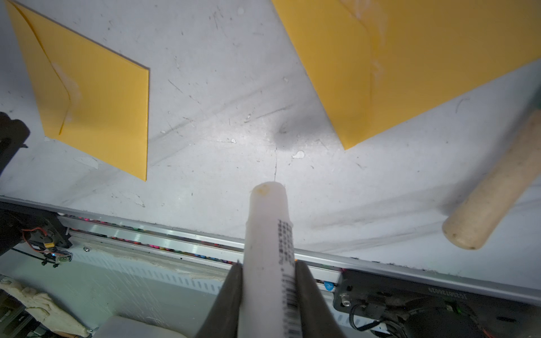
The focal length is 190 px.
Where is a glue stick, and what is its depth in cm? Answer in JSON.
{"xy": [269, 318], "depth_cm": 6.3}
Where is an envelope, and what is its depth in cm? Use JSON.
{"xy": [89, 85], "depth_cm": 15.7}
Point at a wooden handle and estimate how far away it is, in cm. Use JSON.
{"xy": [468, 228], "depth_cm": 12.6}
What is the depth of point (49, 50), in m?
0.149
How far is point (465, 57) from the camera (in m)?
0.102
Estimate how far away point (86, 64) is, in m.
0.148
